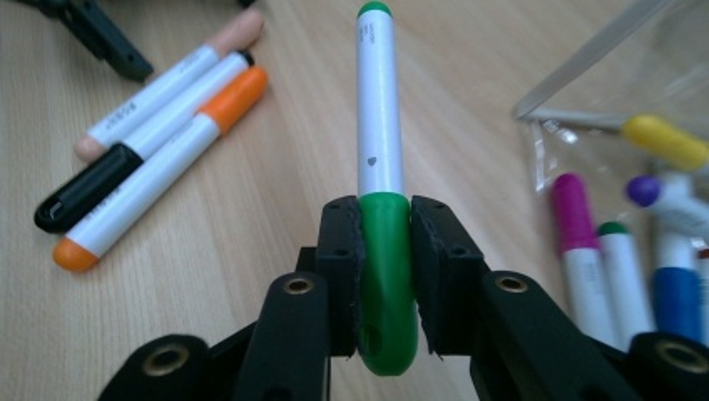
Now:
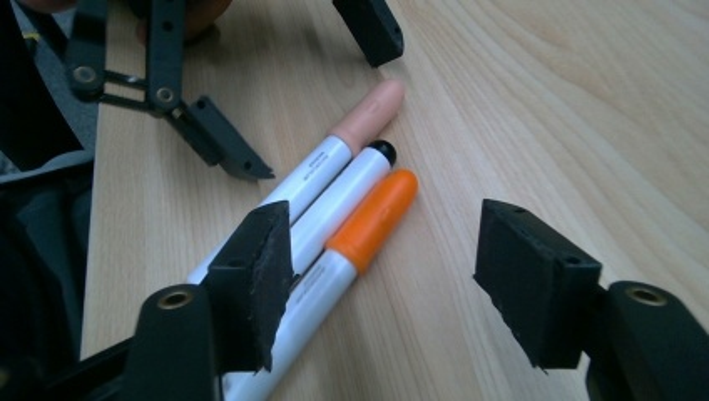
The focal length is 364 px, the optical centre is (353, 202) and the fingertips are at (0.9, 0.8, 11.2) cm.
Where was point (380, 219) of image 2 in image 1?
[238, 93]
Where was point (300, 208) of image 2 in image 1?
[177, 89]
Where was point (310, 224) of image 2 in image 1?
[184, 99]
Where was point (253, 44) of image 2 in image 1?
out of view
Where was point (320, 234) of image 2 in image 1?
[192, 105]
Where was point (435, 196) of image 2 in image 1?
[285, 90]
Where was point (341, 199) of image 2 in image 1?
[209, 84]
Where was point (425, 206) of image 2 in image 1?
[277, 96]
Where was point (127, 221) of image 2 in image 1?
[32, 108]
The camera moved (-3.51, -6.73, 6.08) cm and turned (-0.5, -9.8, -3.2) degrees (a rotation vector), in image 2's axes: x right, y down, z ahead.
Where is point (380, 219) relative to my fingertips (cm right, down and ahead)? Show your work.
Same point in image 1: (238, 93)
Lens distortion: small
With the camera's turn undone = (238, 93) rotated by (0.5, 9.8, 3.2) degrees = (309, 89)
Parallax in y = 89 - 219 = -130 px
Pixels from centre = 89 - 202 = -113 px
Depth = (focal length * move down - pixels from centre * move ahead) / parallax = (364 * (-6.73) - (-113) * 6.08) / (-130) = (-2449.72 - (-687.04)) / (-130) = -1762.68 / (-130) = 13.6 cm
Right of the camera = (x - centre x) * depth / focal length = (380 - 353) * 13.6 / 364 = 1.0 cm
Down from the camera = (y - centre y) * depth / focal length = (219 - 202) * 13.6 / 364 = 0.6 cm
Offset = (right, down, depth) - fingertips = (1.0, 0.6, 13.6) - (0.9, 0.8, 11.2) = (0.1, -0.2, 2.4) cm
Between the fingers? no
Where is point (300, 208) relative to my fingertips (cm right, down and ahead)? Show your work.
Same point in image 1: (177, 89)
Lens distortion: small
With the camera's turn undone = (177, 89) rotated by (0.5, 9.8, 3.2) degrees = (254, 85)
Parallax in y = 85 - 208 = -123 px
Pixels from centre = 85 - 202 = -117 px
Depth = (focal length * move down - pixels from centre * move ahead) / parallax = (364 * (-6.73) - (-117) * 6.08) / (-123) = (-2449.72 - (-711.36)) / (-123) = -1738.36 / (-123) = 14.1 cm
Right of the camera = (x - centre x) * depth / focal length = (300 - 353) * 14.1 / 364 = -2.1 cm
Down from the camera = (y - centre y) * depth / focal length = (208 - 202) * 14.1 / 364 = 0.2 cm
Offset = (right, down, depth) - fingertips = (-2.1, 0.2, 14.1) - (0.9, 0.8, 11.2) = (-3.0, -0.6, 2.9) cm
Between the fingers? no
